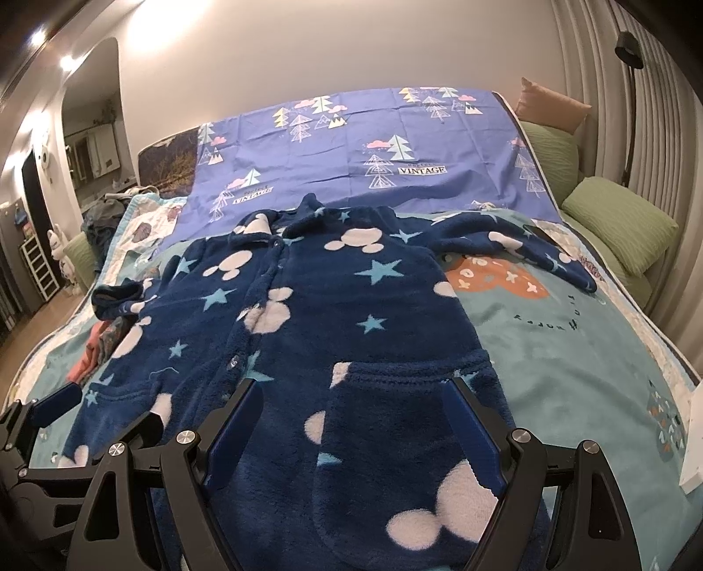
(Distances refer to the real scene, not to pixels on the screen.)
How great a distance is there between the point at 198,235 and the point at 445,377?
0.827m

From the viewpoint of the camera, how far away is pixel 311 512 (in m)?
0.124

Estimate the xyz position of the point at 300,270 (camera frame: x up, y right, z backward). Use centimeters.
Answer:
(5.0, -6.9, -34.3)

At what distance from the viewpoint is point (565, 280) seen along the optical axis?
356mm

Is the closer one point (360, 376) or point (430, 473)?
point (430, 473)

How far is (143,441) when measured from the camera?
0.301 feet

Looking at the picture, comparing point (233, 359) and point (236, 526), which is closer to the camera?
point (236, 526)

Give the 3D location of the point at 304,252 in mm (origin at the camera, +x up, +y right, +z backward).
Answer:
(82, -72, -386)

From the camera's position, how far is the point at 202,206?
0.915 metres

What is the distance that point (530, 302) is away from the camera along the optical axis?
0.271 m

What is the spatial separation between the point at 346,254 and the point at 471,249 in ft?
0.581

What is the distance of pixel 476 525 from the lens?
102 mm

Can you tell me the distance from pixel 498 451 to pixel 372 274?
0.875ft

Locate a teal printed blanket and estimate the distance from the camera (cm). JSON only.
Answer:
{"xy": [572, 351], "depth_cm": 21.0}

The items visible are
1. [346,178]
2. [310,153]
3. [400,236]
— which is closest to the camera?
[400,236]

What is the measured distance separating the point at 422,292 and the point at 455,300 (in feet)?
0.122

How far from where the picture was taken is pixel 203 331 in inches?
10.31

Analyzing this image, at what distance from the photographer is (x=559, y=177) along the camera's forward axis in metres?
0.844
